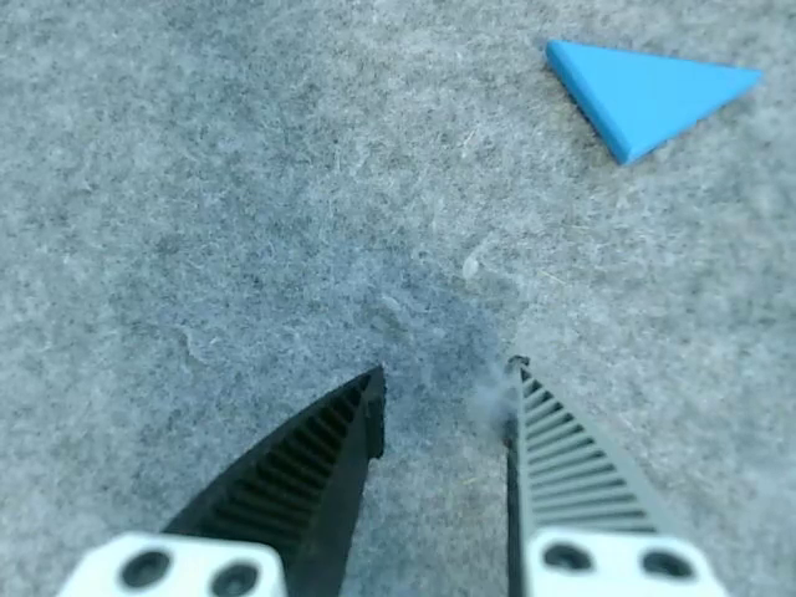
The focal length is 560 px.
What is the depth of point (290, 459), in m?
0.099
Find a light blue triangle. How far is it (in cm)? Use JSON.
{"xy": [647, 93], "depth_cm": 12.7}
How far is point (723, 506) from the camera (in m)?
0.125
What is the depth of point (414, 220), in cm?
14.0
